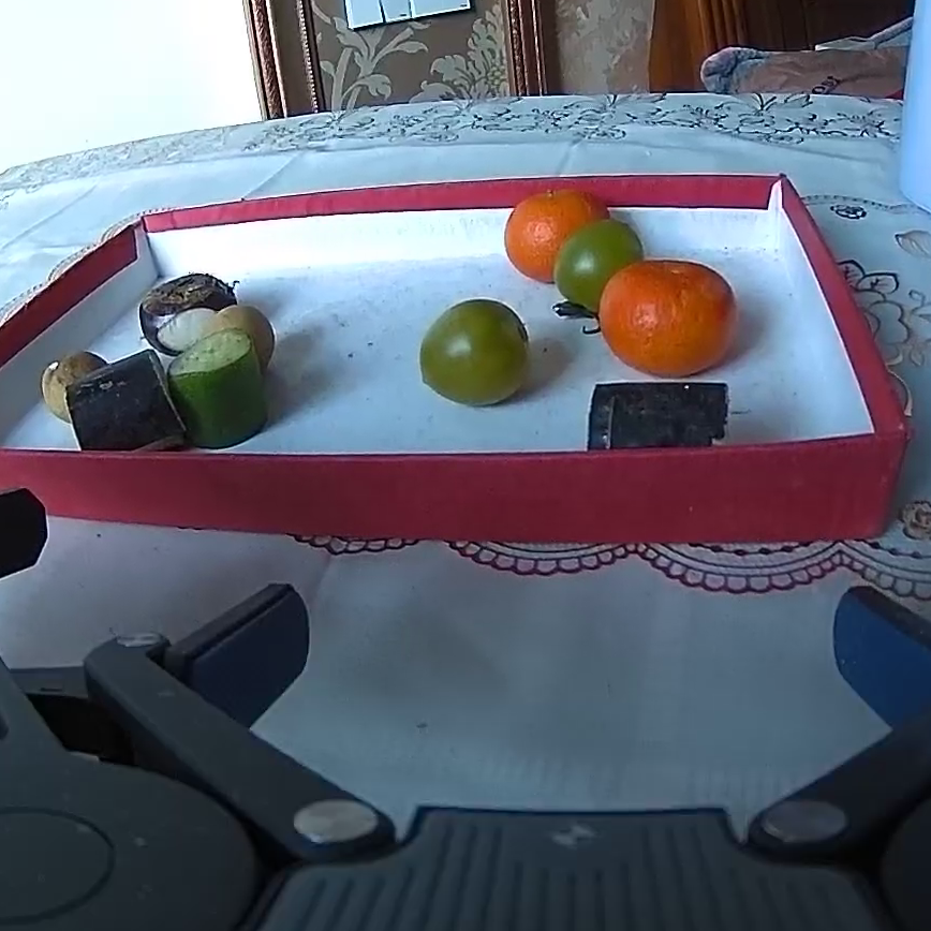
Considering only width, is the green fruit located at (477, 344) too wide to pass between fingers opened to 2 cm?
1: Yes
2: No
1
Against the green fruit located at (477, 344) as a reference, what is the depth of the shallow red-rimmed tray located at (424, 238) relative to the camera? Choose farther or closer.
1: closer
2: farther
2
